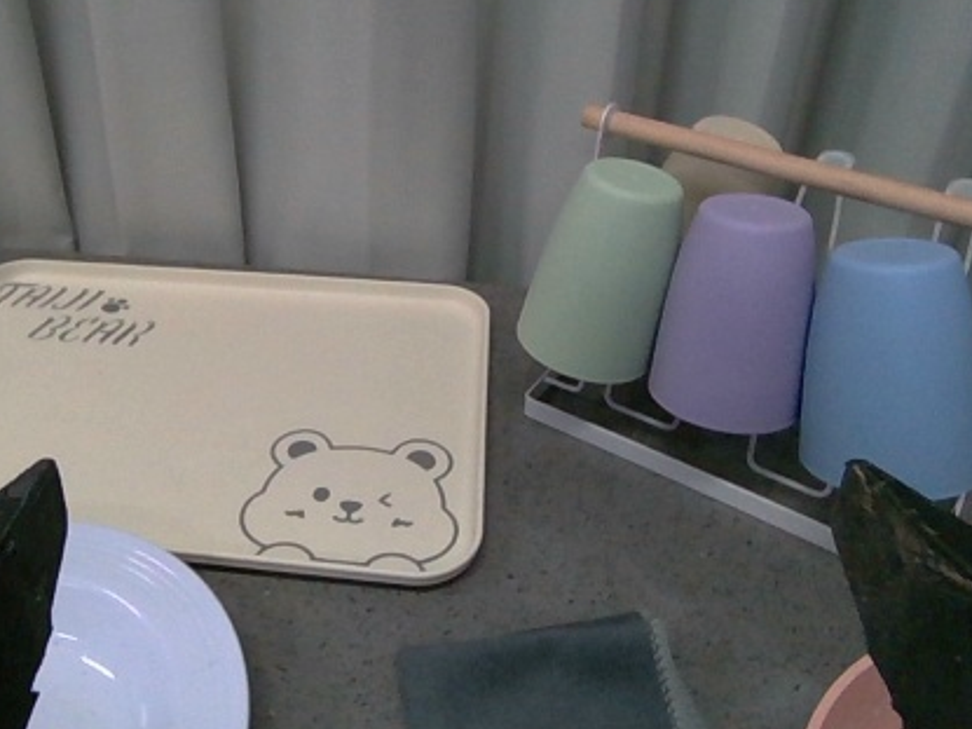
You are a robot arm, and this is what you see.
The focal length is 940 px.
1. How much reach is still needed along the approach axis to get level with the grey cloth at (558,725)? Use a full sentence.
Ignoring sideways offset, the grey cloth at (558,725) is ahead of the fingertips along the gripper's axis by 17 centimetres.
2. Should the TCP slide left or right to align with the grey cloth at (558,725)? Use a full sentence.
With respect to the fingers, the grey cloth at (558,725) is located on the right.
